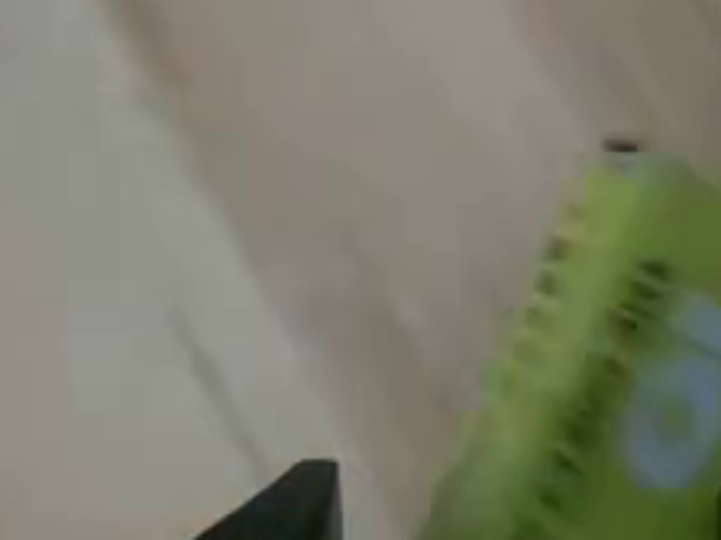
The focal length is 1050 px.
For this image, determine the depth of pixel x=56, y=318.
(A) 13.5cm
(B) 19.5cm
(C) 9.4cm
(B)

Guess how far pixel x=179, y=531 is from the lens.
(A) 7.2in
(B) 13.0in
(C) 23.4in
(A)

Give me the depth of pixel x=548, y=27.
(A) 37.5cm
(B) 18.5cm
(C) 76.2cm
(B)

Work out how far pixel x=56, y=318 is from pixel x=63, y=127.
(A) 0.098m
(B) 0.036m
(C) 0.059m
(B)

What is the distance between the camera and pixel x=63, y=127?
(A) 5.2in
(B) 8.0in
(B)

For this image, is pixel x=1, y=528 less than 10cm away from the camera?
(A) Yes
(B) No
(B)

